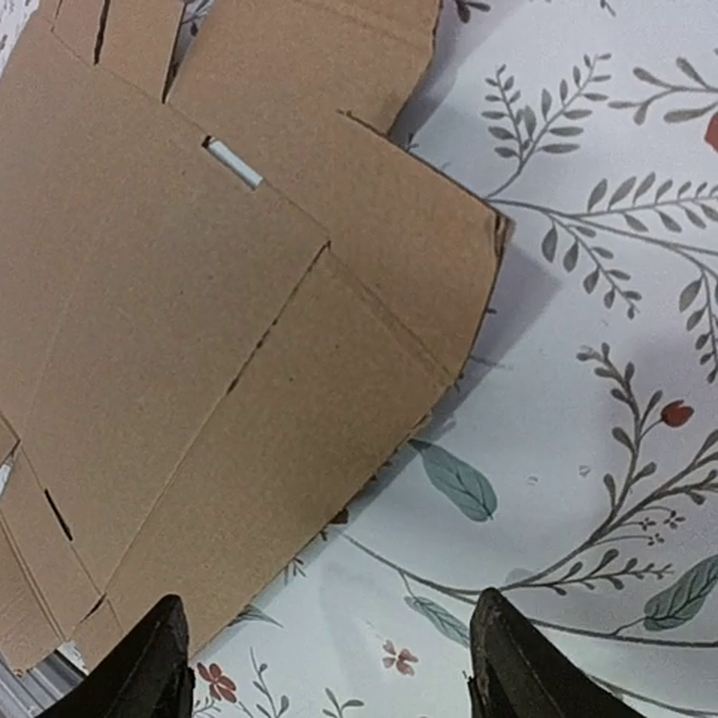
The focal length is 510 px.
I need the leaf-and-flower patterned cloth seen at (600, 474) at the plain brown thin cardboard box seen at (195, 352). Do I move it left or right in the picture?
Left.
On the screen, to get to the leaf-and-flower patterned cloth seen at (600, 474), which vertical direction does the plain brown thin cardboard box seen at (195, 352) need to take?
Down.
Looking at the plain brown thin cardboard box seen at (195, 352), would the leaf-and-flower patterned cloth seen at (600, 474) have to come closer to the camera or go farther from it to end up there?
Farther.
